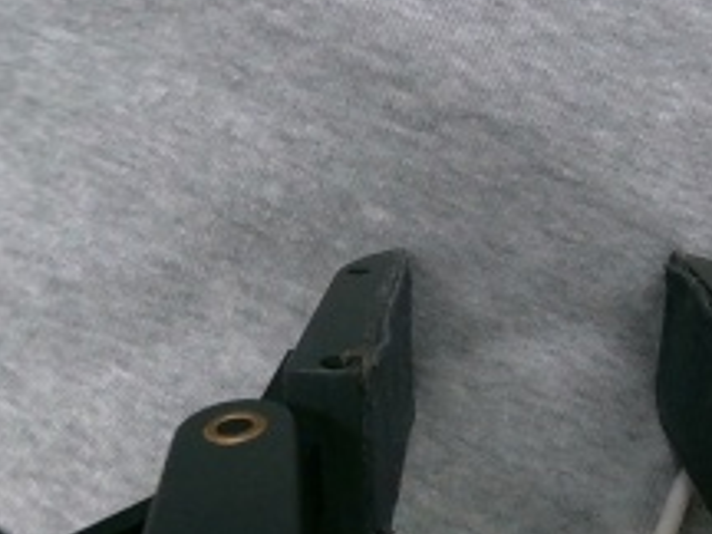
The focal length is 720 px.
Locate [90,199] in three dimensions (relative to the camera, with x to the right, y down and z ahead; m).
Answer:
(-0.038, -0.010, 0.112)

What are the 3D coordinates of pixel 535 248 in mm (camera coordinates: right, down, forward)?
(25, -3, 96)

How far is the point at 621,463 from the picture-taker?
8.6 cm

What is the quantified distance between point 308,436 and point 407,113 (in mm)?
53

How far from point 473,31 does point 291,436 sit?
6.7cm

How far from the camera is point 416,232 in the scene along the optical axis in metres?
0.101

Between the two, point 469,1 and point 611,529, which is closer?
point 611,529

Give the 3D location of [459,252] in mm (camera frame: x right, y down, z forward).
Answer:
(15, -2, 99)

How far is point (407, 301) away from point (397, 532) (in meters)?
0.029

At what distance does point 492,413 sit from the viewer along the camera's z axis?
92 millimetres

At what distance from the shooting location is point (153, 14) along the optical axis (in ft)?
0.400

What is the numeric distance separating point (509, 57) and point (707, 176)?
0.033 meters

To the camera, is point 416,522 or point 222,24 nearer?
point 416,522

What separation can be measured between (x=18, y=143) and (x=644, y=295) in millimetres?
95

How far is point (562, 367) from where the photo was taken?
0.302ft

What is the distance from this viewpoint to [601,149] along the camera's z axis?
3.81 inches

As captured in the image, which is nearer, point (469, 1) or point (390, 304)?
point (390, 304)

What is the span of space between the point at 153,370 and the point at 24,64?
0.056 metres

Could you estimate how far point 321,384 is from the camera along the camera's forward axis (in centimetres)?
6.9

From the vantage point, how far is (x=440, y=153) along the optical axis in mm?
102

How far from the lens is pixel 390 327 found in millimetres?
81
